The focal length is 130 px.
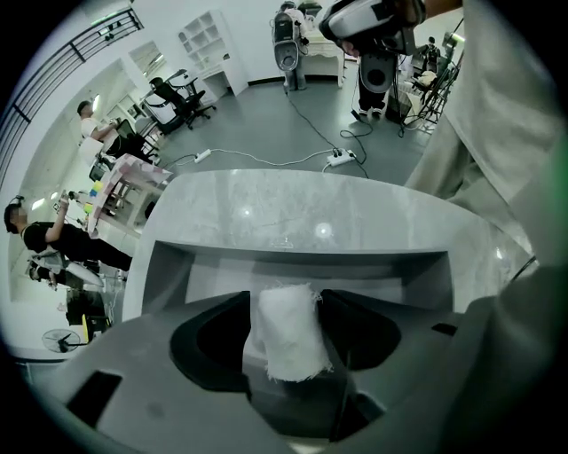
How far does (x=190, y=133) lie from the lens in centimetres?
172.3

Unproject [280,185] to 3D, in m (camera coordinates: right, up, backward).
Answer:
(-0.008, 0.049, -0.154)

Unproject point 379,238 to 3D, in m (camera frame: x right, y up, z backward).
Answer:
(0.090, -0.011, -0.115)

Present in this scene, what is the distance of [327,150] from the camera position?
3.512 ft

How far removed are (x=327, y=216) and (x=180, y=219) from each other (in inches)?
7.82

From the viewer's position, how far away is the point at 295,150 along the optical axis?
112.6 centimetres

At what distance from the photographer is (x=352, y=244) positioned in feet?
0.39

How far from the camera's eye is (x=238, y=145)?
1292mm

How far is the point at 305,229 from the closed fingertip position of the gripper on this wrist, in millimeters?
57

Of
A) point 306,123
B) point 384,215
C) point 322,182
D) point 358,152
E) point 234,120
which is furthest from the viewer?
point 234,120

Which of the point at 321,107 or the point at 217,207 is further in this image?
the point at 321,107

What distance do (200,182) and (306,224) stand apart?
0.18 metres

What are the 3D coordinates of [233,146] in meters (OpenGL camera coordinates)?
(-0.585, 0.896, -1.301)

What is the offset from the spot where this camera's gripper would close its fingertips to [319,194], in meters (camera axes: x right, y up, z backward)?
(0.027, 0.089, -0.032)

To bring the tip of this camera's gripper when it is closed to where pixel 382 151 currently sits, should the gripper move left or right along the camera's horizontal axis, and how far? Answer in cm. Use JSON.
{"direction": "right", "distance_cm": 88.9}

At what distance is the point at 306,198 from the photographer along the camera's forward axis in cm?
14.3

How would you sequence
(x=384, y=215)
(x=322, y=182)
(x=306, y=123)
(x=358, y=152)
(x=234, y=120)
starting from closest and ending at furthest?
(x=384, y=215)
(x=322, y=182)
(x=358, y=152)
(x=306, y=123)
(x=234, y=120)

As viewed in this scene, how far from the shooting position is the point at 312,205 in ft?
0.46

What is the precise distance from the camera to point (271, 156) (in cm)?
114.5

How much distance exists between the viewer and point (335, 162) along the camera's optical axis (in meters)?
0.98

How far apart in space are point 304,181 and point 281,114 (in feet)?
6.00

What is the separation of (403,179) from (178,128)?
3.88m

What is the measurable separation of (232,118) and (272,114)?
64.8 centimetres

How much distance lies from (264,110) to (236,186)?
2.06m

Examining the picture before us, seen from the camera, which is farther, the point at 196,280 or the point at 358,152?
the point at 358,152

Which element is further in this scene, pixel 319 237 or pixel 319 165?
pixel 319 165
